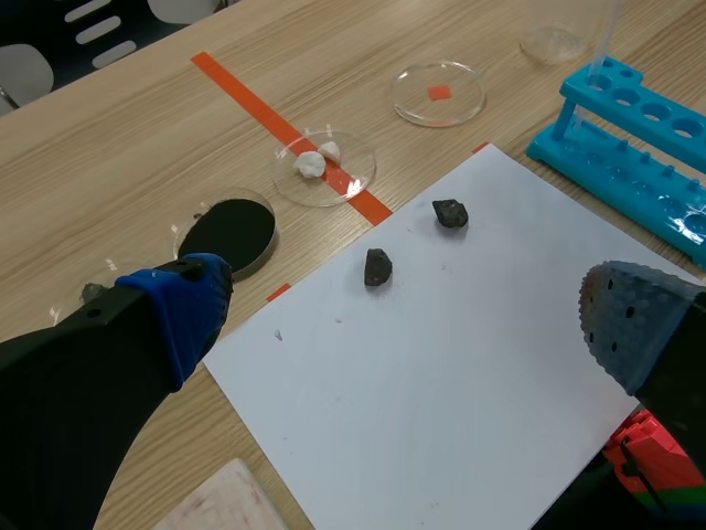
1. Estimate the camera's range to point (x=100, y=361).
About 7.4 centimetres.
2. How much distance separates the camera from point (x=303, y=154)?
It's roughly 37.7 centimetres from the lens.
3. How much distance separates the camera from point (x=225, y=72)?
I'd estimate 47.0 centimetres.
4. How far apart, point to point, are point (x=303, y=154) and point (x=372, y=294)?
Estimated: 14.5 centimetres.
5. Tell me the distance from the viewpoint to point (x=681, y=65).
Depth: 42.1 centimetres.
